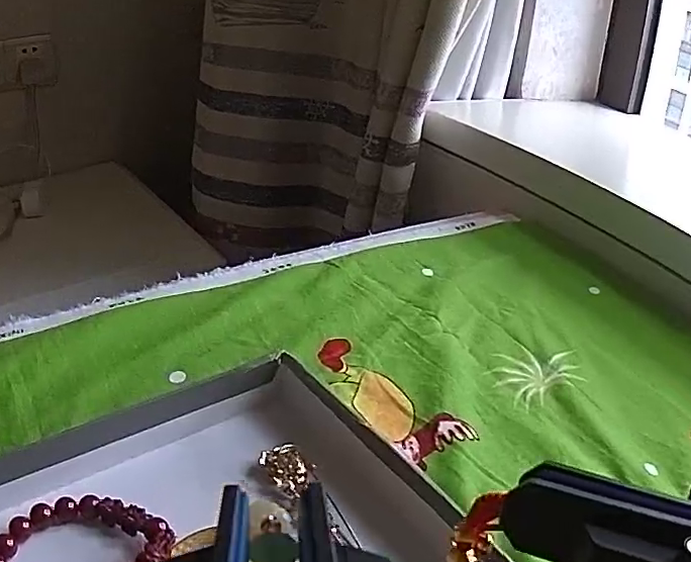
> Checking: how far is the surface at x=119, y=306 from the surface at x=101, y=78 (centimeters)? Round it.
They're about 71 cm apart.
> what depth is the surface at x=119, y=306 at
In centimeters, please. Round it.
Its depth is about 40 cm.
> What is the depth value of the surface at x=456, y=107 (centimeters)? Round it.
Roughly 72 cm from the viewpoint.
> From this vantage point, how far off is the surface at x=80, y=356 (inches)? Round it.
Roughly 14 in from the viewpoint.
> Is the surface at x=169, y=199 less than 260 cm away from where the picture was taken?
yes
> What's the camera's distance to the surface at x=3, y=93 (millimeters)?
I'd estimate 859 mm.
